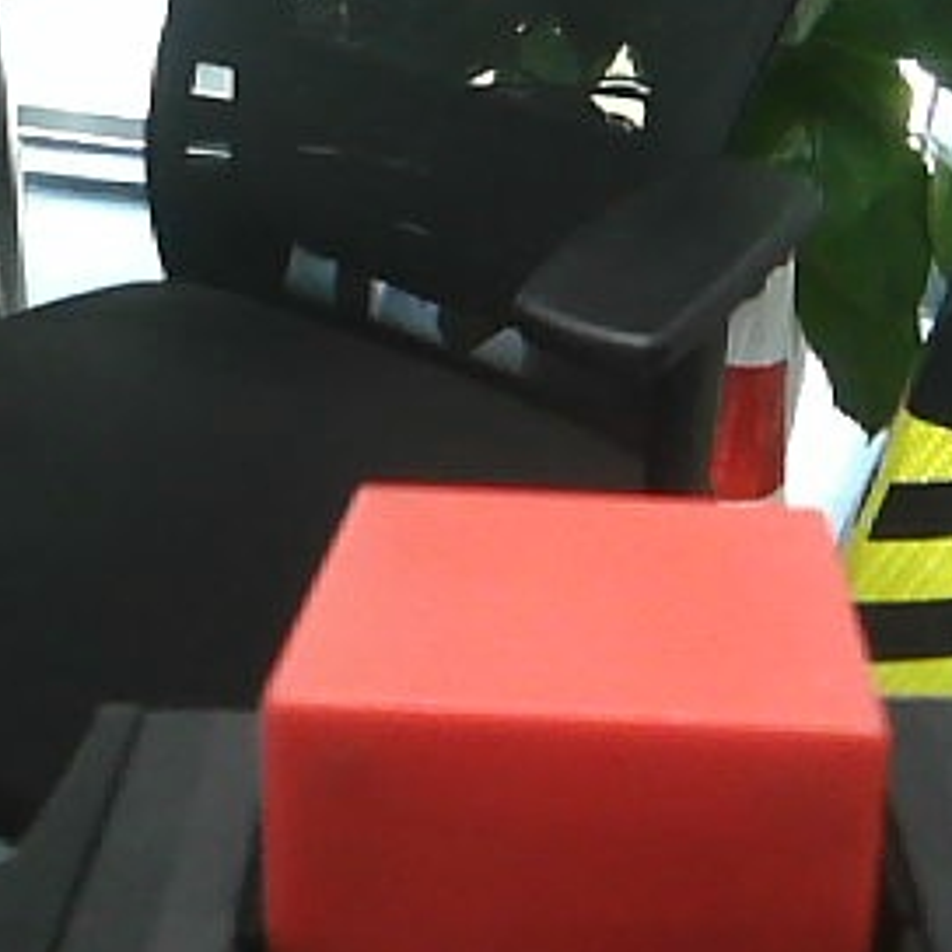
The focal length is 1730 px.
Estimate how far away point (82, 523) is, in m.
0.979
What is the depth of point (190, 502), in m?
1.009
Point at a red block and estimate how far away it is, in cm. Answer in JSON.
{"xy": [575, 736], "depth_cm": 8.2}
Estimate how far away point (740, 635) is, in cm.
8.9
